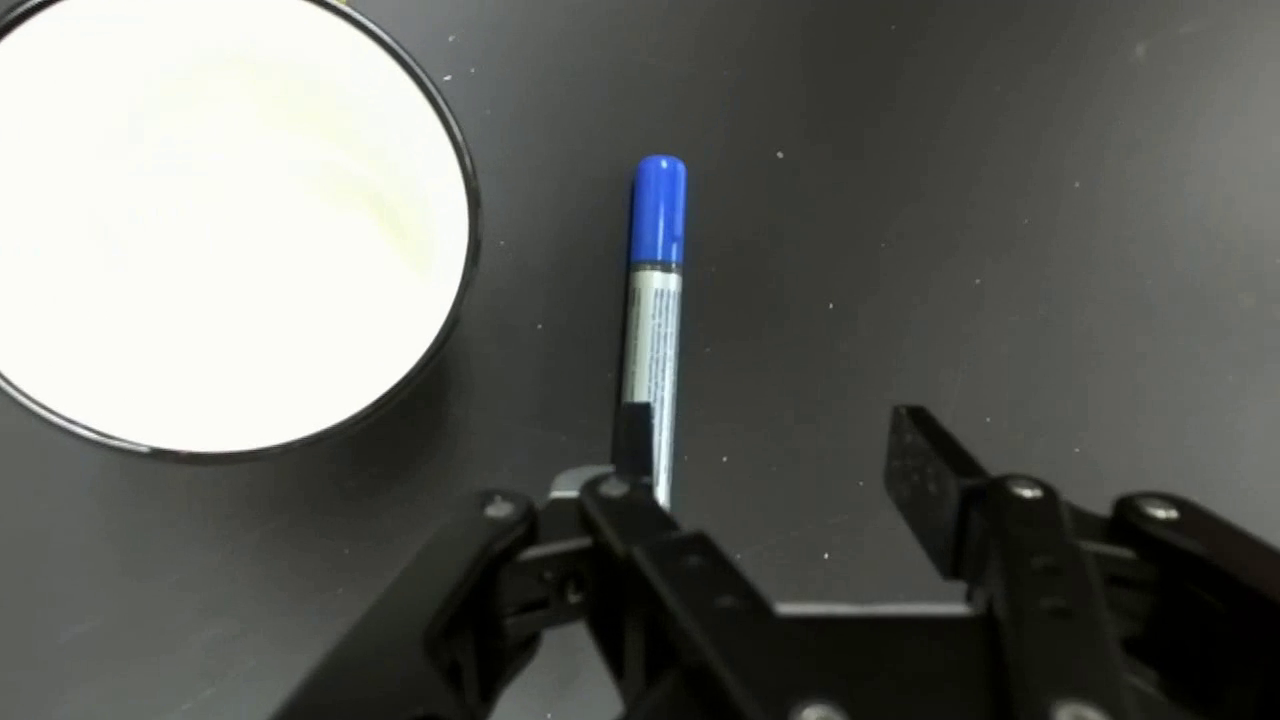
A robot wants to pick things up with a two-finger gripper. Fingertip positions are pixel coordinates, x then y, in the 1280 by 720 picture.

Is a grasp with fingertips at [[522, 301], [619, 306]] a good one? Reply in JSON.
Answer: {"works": false, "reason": "misses"}

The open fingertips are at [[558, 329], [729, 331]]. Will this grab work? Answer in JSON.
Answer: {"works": true}

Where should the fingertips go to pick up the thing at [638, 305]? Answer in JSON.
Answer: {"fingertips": [[595, 323], [701, 326]]}

